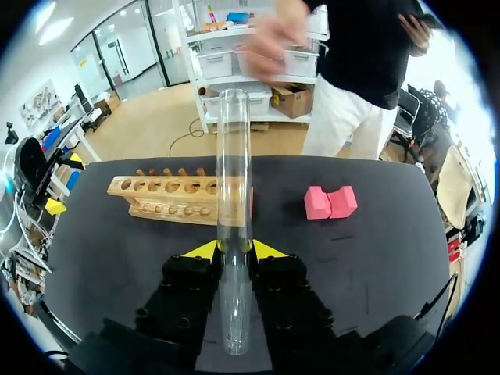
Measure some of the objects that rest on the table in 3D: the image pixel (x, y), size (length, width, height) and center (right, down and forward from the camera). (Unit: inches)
1. pink block: [317, 204], [1.7, 1.5, 1.6], [4.3, 1.1, 10.0] in
2. pink block: [343, 201], [1.6, 1.6, 1.6], [6.1, 1.1, 10.0] in

